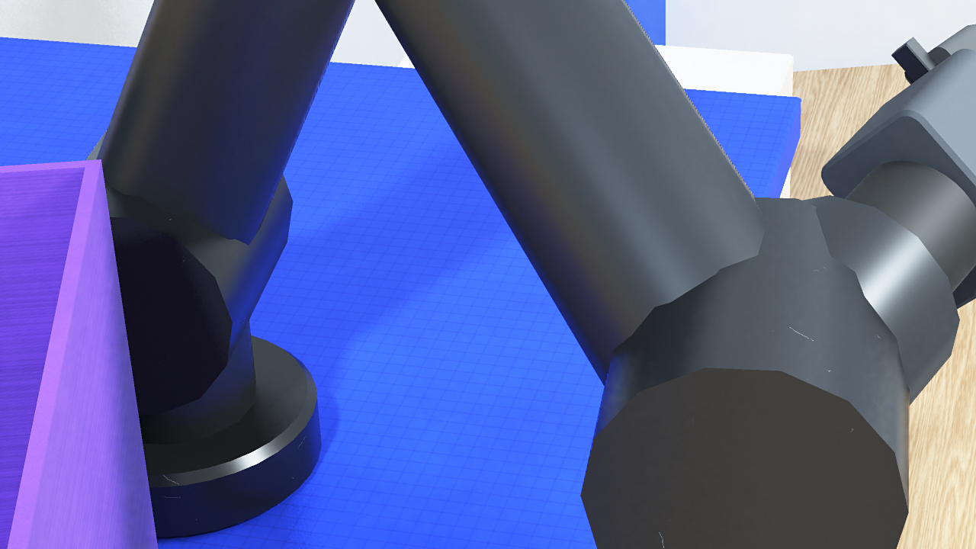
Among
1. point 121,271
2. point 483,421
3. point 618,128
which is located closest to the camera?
point 618,128

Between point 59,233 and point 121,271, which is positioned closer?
point 59,233

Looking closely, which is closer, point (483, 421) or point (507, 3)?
point (507, 3)

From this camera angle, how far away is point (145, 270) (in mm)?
947

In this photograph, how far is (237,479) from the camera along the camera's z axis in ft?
3.282

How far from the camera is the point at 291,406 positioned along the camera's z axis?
1036 millimetres

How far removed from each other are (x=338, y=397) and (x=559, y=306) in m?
0.356

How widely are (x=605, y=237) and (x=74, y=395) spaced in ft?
0.602

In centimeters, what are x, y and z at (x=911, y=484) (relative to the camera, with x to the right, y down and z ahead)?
(48.1, 23.8, 254.9)

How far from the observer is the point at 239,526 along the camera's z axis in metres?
1.015

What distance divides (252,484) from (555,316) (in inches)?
8.75

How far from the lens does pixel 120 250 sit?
0.944m

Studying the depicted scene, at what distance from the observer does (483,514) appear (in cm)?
101.5

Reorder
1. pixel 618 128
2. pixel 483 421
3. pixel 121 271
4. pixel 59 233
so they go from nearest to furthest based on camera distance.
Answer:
pixel 618 128 < pixel 59 233 < pixel 121 271 < pixel 483 421

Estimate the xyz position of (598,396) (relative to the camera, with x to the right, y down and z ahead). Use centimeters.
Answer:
(5.4, 5.9, 109.5)

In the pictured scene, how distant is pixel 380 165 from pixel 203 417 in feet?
1.119

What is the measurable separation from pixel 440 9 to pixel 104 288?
0.167m

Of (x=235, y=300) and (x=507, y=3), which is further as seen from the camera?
(x=235, y=300)

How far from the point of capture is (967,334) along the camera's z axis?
282.1 cm

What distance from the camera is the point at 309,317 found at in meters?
1.172

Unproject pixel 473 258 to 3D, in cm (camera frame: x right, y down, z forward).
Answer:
(-0.8, -0.9, 121.9)

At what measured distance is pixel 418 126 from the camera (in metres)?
1.362

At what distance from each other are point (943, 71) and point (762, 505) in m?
0.199
